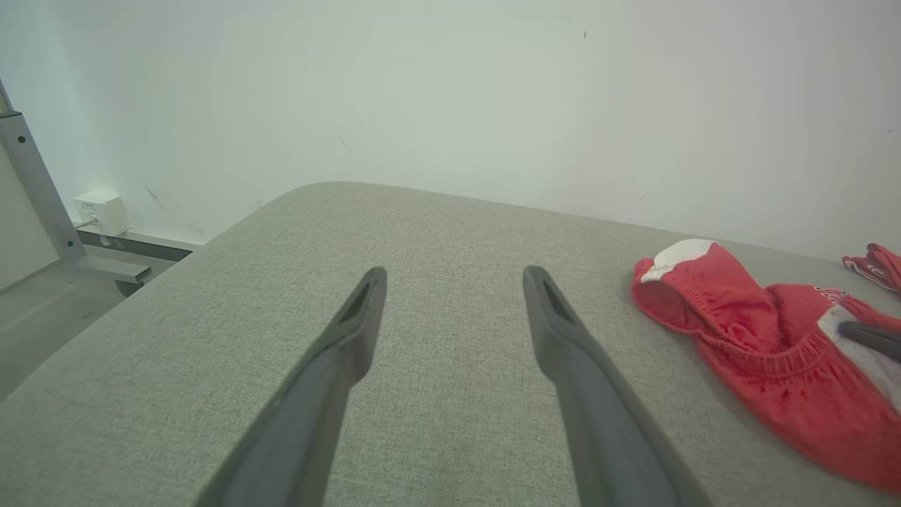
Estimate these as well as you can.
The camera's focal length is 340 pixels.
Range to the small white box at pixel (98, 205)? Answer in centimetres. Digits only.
74.4
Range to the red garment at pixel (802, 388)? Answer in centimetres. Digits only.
21.8
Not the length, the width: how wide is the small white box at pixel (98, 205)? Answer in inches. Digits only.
4.1
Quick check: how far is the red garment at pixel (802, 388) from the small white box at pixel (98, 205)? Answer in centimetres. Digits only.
119.8
